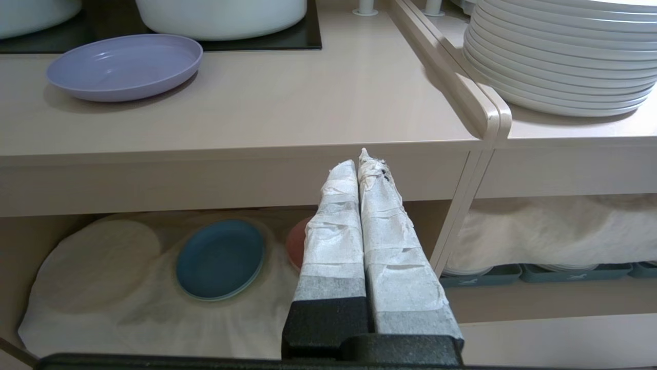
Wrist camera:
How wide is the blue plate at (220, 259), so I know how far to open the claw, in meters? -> 0.193 m.
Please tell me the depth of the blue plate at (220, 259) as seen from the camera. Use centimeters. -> 71.6 cm.
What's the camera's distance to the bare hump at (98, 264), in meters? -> 0.714 m.
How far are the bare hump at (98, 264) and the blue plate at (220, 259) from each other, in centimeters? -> 26.9 cm.
